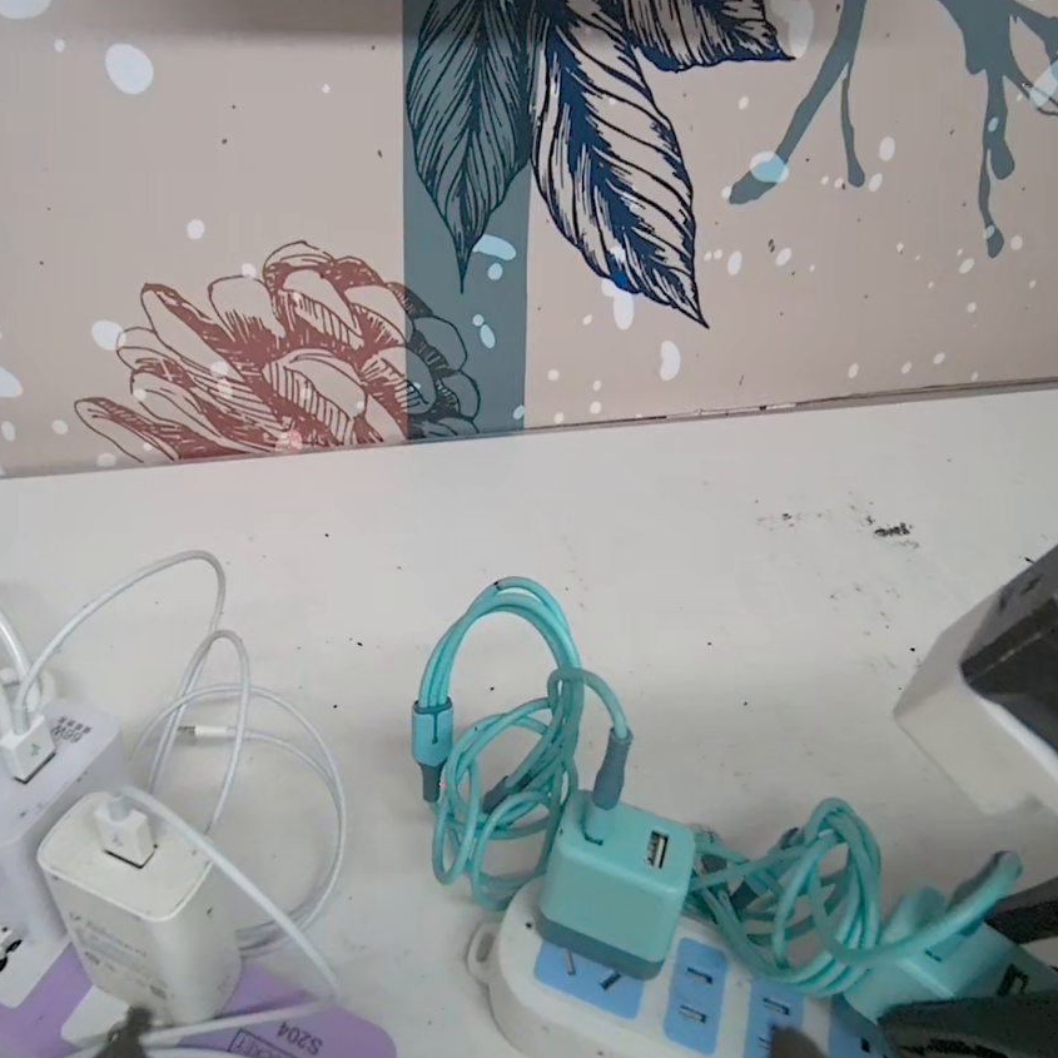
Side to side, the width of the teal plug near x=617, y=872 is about 40 mm.
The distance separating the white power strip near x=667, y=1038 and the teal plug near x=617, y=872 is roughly 55 mm.
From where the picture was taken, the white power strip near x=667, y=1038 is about 255 mm away.
